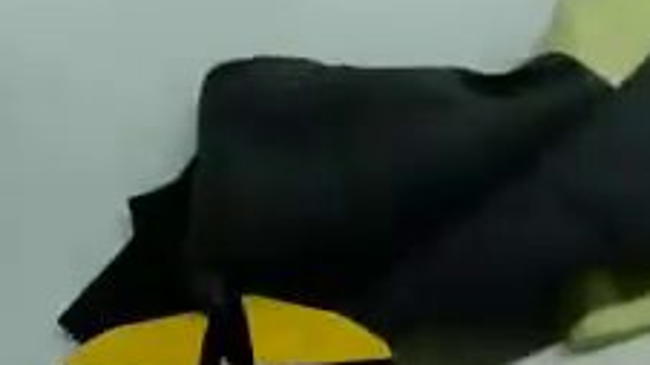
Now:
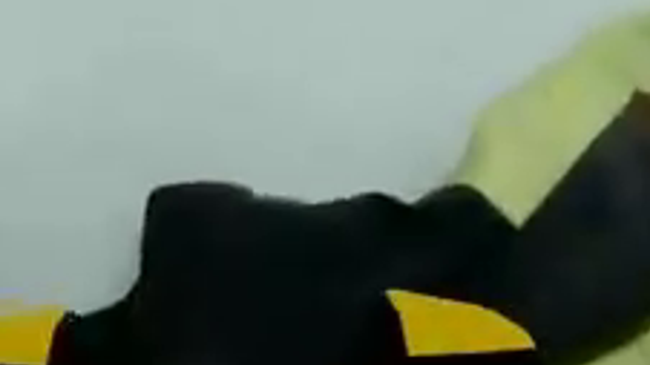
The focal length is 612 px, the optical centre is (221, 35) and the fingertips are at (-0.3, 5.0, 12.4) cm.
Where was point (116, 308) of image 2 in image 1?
[174, 185]
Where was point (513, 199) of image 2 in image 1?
[608, 65]
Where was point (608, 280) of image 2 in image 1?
out of view
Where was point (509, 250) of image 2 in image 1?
[595, 123]
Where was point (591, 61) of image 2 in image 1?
out of view
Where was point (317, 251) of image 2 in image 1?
[392, 117]
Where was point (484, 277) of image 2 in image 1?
[575, 155]
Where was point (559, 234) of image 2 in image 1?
out of view
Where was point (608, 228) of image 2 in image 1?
out of view
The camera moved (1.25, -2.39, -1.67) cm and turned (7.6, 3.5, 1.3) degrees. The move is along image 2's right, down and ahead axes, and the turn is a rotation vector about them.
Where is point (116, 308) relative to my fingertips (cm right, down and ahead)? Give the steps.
In image 1: (174, 185)
Lens distortion: too large to triangulate
Estimated depth: about 20.1 cm
Right of the camera: about -3.7 cm
Down from the camera: about 9.8 cm
From the fingertips = (right, down, depth) - fingertips = (-3.7, 9.8, 20.1) - (-0.3, 5.0, 12.4) = (-3.4, 4.8, 7.7) cm
Between the fingers? no
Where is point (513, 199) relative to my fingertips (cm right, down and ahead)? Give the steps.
In image 1: (608, 65)
Lens distortion: too large to triangulate
Estimated depth: about 20.4 cm
Right of the camera: about 10.9 cm
Down from the camera: about 6.2 cm
From the fingertips = (right, down, depth) - fingertips = (10.9, 6.2, 20.4) - (-0.3, 5.0, 12.4) = (11.2, 1.2, 8.0) cm
Between the fingers? no
